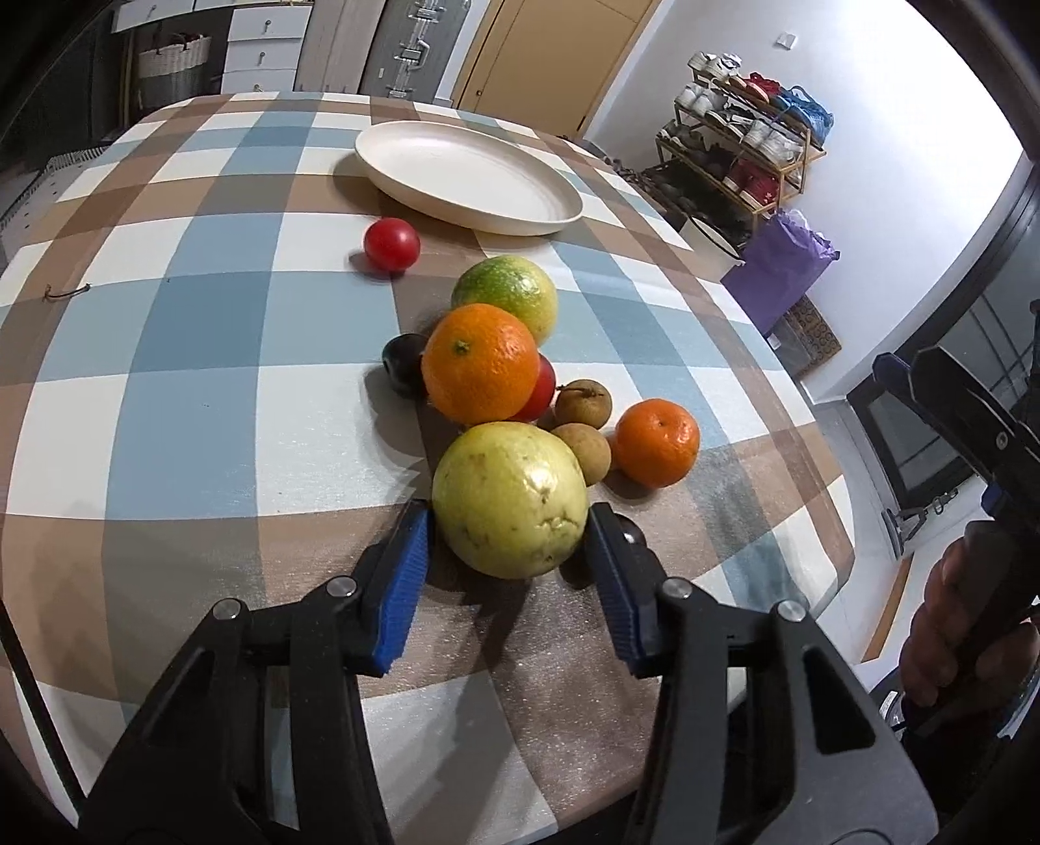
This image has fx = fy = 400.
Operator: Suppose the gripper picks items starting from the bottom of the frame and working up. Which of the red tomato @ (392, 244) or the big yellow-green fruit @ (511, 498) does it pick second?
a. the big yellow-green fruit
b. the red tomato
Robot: b. the red tomato
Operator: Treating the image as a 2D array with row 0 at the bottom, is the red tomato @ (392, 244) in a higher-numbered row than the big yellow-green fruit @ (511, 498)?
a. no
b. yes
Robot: b. yes
